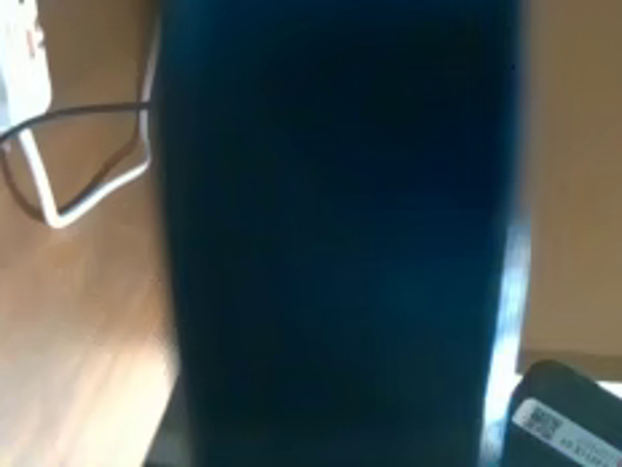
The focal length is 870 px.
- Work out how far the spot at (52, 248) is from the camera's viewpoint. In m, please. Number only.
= 0.622
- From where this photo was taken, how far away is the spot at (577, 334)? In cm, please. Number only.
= 94.7
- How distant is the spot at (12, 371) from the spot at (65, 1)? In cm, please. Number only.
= 26.2
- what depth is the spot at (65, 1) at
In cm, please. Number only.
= 63.1
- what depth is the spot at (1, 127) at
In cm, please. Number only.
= 52.1
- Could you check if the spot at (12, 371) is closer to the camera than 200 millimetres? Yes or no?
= No
